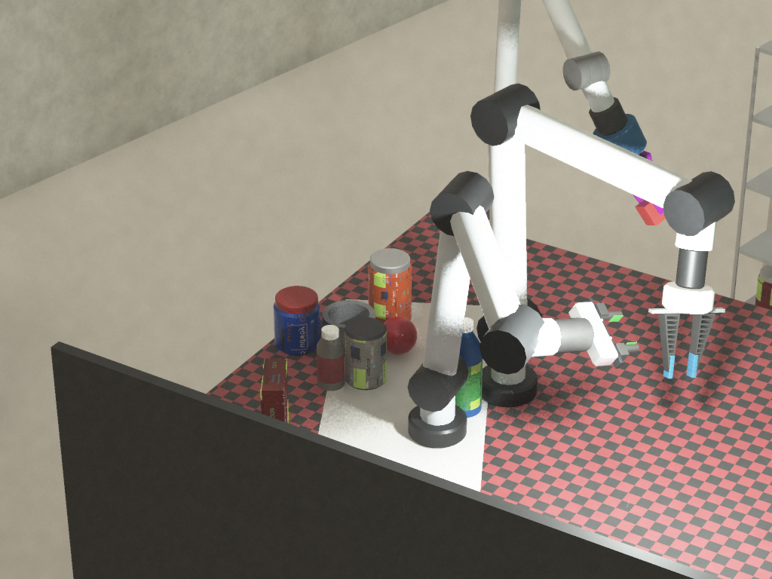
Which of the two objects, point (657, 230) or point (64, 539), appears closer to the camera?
point (64, 539)

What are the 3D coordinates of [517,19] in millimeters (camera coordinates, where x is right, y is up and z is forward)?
(242, 496, 3791)

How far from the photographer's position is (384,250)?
148.78 inches

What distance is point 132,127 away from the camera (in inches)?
245.58

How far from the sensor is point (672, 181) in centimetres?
325.4

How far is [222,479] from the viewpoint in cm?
312.2

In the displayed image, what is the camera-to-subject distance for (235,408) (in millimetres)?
3053

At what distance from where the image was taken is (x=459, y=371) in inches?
135.76

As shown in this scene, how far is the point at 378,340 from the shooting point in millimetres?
3577

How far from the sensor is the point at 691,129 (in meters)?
6.327

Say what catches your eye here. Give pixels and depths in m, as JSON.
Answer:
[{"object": "bottle", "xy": [330, 359], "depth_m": 3.590}, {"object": "jar", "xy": [296, 320], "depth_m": 3.679}]

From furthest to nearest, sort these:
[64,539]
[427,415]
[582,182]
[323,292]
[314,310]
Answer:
[582,182]
[323,292]
[64,539]
[314,310]
[427,415]

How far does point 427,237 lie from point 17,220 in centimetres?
206.9

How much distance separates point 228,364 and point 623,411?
5.944 ft

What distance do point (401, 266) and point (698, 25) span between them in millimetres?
3536

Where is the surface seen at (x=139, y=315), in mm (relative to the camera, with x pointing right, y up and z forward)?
(-644, -68, 5393)

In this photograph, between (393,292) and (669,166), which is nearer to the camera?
(393,292)

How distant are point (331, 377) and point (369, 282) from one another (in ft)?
0.795
